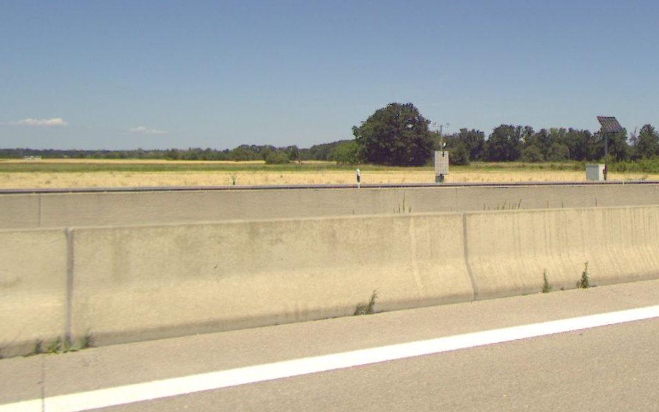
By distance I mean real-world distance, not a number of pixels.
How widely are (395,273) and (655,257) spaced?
3489mm

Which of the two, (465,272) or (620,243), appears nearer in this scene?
(465,272)

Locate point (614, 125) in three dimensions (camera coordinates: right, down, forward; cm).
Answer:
(1487, -395, 3326)

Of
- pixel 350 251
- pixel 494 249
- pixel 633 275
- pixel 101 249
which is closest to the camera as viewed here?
pixel 101 249

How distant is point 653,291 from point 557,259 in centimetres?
104

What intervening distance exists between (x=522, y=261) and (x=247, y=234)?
9.59 ft

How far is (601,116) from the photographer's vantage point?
3401 cm

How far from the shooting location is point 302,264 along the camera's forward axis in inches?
245

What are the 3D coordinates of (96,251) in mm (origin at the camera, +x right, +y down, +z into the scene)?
(-1721, 316, 5544)

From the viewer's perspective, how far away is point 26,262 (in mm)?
5380

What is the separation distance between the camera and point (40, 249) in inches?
213

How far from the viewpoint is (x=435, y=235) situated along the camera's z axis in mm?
6651

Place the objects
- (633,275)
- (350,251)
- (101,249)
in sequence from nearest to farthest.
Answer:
(101,249) → (350,251) → (633,275)

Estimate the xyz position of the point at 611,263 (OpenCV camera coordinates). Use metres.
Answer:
(3.21, 0.65, 7.37)

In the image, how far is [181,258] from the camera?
5.77 metres

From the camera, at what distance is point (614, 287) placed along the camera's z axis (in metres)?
6.77

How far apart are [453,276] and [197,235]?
7.97ft

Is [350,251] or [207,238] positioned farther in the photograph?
[350,251]

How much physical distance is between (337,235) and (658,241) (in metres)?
4.23

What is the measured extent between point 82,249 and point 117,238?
0.25m

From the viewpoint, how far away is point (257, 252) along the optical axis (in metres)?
6.00

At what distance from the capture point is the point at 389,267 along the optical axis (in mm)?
6388

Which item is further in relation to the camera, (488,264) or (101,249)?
(488,264)
